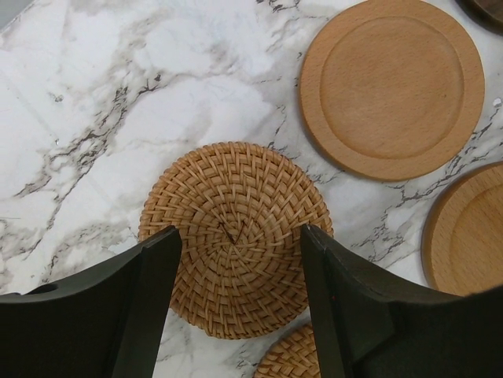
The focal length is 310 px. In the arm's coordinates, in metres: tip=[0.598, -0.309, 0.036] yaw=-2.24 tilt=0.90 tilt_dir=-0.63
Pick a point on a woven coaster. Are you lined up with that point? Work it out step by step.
Woven coaster: at (238, 201)
Going straight down, the gripper lands at: (239, 231)
Offset right in the picture ≈ 0.000 m
Offset up in the picture ≈ 0.014 m
Picture right, in the arm's axes = (cos(yaw), sin(yaw)) = (cos(-2.24), sin(-2.24)) = (-0.620, -0.784)
Picture up, in the arm's axes = (-sin(yaw), cos(yaw)) = (0.784, -0.620)
Move = offset right * picture right + offset up * picture up = 0.000 * (-0.620, -0.784) + 0.014 * (0.784, -0.620) = (0.011, -0.009) m
New position = tip + move = (0.598, -0.309) + (0.011, -0.009) = (0.609, -0.318) m
Distance to move = sqrt(0.011^2 + (-0.009)^2) = 0.014 m
Lined up (within 0.02 m)? 0.014 < 0.02, so yes
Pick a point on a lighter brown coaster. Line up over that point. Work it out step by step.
Lighter brown coaster: at (391, 78)
Going straight down, the gripper lands at: (239, 231)
Offset right in the picture ≈ 0.076 m
Offset up in the picture ≈ 0.074 m
Picture right, in the arm's axes = (cos(yaw), sin(yaw)) = (cos(-2.24), sin(-2.24)) = (-0.620, -0.784)
Picture up, in the arm's axes = (-sin(yaw), cos(yaw)) = (0.784, -0.620)
Move = offset right * picture right + offset up * picture up = 0.076 * (-0.620, -0.784) + 0.074 * (0.784, -0.620) = (0.011, -0.105) m
New position = tip + move = (0.598, -0.309) + (0.011, -0.105) = (0.609, -0.414) m
Distance to move = sqrt(0.011^2 + (-0.105)^2) = 0.106 m
Lined up already (within 0.02 m)? 0.106 >= 0.02, so no
